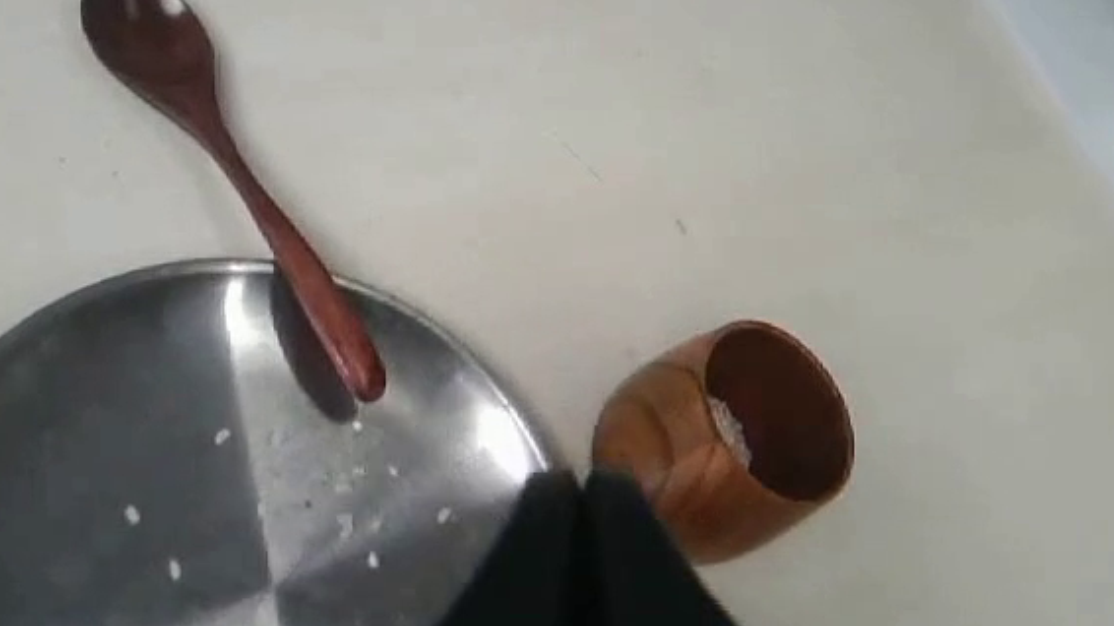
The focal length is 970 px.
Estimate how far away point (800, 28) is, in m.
0.621
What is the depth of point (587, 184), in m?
0.443
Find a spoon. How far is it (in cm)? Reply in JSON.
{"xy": [146, 36], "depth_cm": 33.8}
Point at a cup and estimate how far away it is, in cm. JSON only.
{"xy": [741, 388], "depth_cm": 36.6}
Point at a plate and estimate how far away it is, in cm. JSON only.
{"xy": [199, 556], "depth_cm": 27.6}
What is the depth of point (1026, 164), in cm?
70.1
